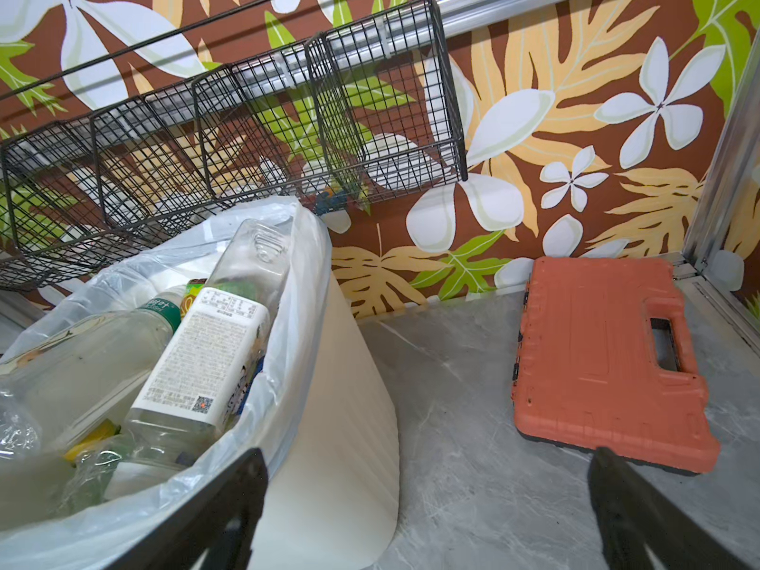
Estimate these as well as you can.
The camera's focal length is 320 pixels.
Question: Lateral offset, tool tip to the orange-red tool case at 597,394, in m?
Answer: right 0.192m

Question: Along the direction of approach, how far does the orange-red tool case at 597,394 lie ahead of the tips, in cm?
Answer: about 20.6cm

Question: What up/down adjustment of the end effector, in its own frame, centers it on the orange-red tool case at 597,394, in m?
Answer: down 0.174m

